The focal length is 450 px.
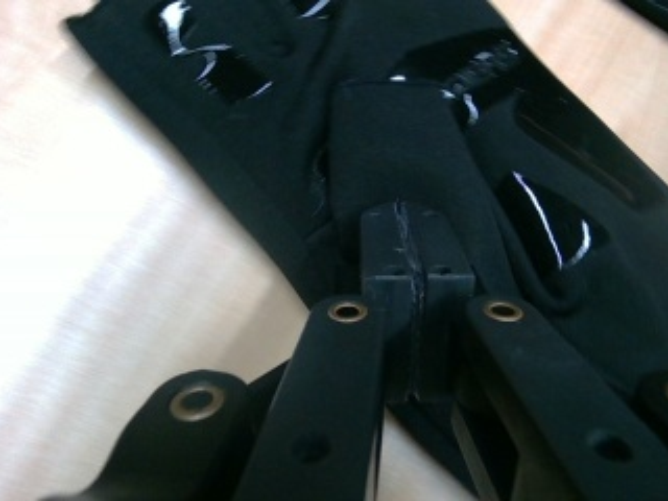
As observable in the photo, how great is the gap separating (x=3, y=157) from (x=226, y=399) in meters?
0.086

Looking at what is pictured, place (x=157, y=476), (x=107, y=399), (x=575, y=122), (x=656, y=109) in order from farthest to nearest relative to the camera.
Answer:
(x=656, y=109) > (x=575, y=122) > (x=107, y=399) > (x=157, y=476)

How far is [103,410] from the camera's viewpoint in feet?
0.319

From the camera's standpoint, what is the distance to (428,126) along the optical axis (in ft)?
0.364

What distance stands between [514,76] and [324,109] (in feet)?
0.182

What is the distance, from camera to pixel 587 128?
0.394 ft

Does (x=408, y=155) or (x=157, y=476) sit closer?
(x=157, y=476)

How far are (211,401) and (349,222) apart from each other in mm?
51

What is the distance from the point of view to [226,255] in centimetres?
10.9

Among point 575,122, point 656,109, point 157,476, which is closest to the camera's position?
point 157,476

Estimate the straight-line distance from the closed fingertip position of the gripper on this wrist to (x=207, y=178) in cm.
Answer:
4.6

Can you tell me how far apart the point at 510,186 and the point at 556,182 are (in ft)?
0.042

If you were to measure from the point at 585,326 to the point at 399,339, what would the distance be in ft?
0.161

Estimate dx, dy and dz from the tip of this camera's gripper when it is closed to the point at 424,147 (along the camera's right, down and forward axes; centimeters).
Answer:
(0.9, -2.0, 0.1)

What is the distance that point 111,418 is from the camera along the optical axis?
0.097 metres

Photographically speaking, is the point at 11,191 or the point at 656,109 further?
the point at 656,109

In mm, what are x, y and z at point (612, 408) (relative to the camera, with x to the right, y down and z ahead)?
(34, 19, 52)

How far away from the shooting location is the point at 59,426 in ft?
0.312

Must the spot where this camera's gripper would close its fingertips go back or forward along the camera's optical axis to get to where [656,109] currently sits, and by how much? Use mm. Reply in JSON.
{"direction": "forward", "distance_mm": 36}

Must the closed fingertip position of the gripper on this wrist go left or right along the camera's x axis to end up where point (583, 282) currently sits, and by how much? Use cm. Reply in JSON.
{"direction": "right", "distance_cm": 4.7}

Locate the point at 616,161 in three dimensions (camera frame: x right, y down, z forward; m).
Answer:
(0.077, -0.024, 0.117)

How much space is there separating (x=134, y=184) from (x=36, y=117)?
27mm

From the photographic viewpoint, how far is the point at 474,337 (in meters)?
0.070

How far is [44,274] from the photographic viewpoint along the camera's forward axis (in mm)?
102

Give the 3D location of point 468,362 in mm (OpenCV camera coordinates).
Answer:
(23, 19, 74)

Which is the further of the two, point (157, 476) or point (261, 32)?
point (261, 32)

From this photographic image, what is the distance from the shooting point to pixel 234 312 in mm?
106
